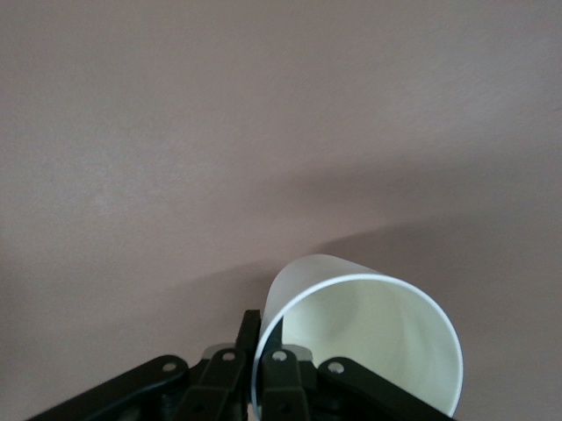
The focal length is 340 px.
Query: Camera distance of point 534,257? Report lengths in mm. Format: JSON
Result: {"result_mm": 259}
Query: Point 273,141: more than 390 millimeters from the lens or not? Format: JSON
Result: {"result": false}
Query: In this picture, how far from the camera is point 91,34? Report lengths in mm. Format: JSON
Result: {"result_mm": 229}
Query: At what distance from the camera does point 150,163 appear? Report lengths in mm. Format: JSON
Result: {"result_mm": 240}
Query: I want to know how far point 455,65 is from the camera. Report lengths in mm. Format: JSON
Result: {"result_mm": 241}
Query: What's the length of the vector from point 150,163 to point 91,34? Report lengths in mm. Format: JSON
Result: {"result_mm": 94}
